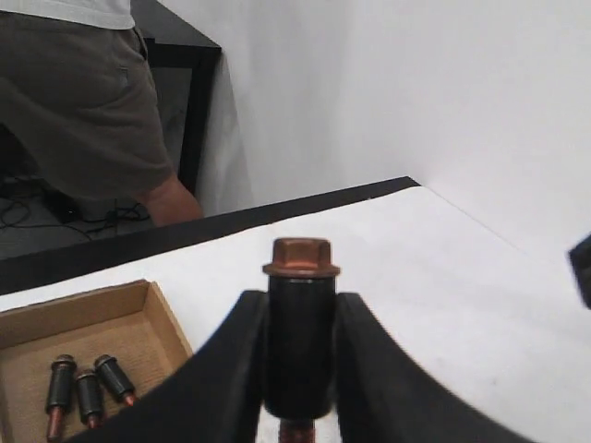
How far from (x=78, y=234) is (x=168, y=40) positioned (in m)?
0.799

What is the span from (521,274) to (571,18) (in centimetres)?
38.9

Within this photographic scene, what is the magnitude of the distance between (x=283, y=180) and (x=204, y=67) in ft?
1.521

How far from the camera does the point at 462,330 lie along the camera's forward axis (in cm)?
58.6

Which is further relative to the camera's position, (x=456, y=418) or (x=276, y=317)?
(x=276, y=317)

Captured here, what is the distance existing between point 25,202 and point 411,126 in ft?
5.002

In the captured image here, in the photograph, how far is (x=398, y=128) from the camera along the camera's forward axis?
0.950 metres

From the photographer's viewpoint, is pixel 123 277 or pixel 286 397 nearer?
pixel 286 397

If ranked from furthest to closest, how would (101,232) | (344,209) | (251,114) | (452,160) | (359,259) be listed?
(101,232) > (251,114) > (452,160) > (344,209) > (359,259)

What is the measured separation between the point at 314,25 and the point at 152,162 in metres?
0.493

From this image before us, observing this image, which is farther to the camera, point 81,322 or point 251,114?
point 251,114

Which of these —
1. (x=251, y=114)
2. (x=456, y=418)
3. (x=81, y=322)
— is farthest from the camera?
(x=251, y=114)

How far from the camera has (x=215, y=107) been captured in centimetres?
152.7

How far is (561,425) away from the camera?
1.625 feet

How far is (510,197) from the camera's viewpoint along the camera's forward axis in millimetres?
796

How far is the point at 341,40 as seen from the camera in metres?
1.015

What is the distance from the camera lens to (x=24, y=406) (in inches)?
14.84

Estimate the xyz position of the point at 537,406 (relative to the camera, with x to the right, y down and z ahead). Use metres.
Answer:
(0.267, 0.227, 0.510)

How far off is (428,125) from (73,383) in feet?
2.414

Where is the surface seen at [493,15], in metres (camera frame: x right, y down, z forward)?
(0.321, -0.305, 0.751)

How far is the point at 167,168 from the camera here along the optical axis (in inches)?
37.92

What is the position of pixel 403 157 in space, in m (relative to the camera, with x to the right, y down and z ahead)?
(0.224, -0.093, 0.958)

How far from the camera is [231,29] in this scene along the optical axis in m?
1.359
